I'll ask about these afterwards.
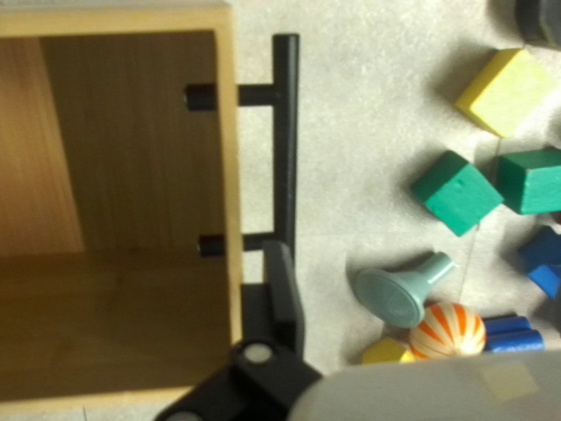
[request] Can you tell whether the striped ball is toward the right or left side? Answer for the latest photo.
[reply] right
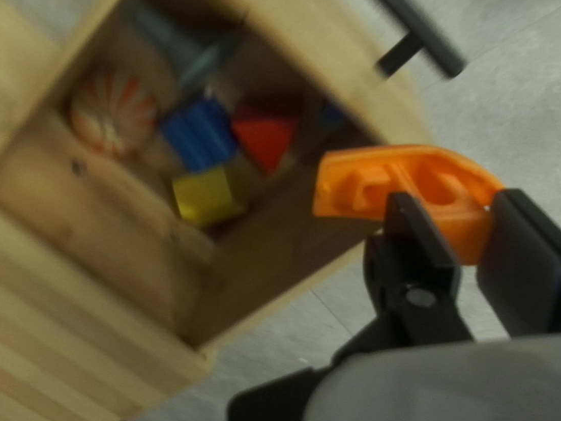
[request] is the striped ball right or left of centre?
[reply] left
